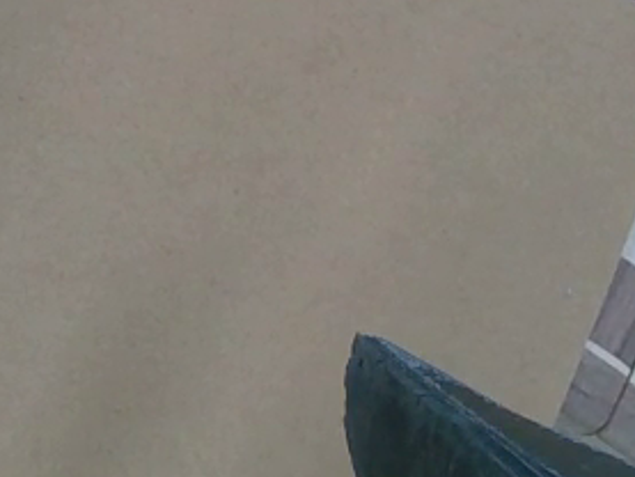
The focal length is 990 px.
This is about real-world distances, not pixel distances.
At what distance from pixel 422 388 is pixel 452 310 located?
206 millimetres

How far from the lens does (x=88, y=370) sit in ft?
0.934

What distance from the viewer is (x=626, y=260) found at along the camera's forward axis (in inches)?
14.08

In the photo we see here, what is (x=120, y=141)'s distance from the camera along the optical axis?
11.64 inches

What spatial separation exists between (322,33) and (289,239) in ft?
0.220

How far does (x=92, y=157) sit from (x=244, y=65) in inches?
2.23

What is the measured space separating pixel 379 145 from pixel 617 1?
0.314 feet

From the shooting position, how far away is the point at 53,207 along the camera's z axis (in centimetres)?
28.6

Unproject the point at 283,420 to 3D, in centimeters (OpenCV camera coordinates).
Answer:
(-1.2, 5.5, 30.4)

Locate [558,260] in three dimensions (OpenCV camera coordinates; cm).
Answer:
(7.3, 0.7, 33.9)

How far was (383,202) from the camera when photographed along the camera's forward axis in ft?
1.067

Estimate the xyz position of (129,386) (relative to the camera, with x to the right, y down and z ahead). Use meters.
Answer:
(-0.056, 0.044, 0.289)

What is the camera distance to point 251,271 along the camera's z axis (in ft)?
1.004

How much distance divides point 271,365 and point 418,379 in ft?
0.594

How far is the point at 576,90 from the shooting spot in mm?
345

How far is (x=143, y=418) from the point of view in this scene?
0.289m

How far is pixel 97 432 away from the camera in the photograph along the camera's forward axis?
0.932 feet
